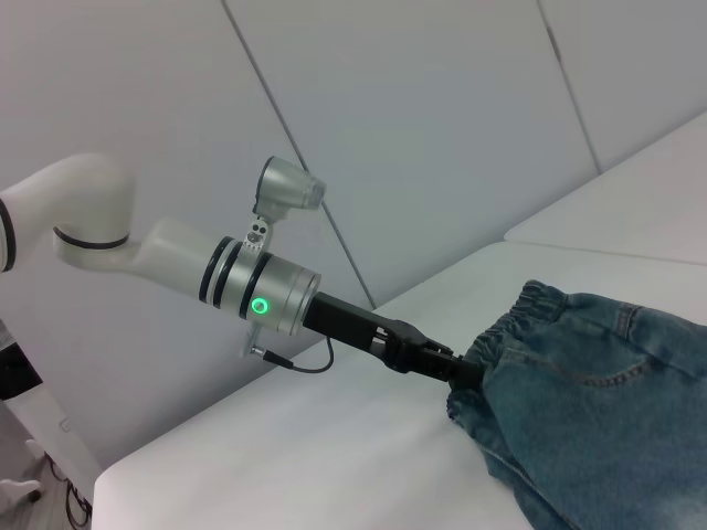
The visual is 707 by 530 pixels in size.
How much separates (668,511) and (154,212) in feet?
1.93

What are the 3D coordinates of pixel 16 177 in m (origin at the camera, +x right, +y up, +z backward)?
(-0.359, 0.094, -0.704)

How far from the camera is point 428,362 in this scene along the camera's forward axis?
0.51 metres

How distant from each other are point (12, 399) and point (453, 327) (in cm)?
106.4

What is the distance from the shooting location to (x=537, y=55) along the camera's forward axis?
82.5cm

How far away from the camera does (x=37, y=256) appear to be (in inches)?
28.53

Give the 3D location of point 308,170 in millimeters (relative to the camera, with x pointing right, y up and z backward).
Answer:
(-61, 114, -787)

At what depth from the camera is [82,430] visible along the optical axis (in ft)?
2.58

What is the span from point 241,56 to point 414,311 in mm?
347

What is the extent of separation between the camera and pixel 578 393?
462 mm

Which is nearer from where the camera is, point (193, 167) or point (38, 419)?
point (193, 167)

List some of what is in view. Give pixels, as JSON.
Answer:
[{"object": "gathered waistband", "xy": [520, 309]}]

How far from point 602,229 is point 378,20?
1.135 feet

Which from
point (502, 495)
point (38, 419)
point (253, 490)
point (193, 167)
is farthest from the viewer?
point (38, 419)

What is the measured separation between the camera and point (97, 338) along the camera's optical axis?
2.501 ft

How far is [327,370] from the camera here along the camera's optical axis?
0.75m

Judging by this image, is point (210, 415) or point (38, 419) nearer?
point (210, 415)

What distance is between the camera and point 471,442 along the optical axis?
492mm
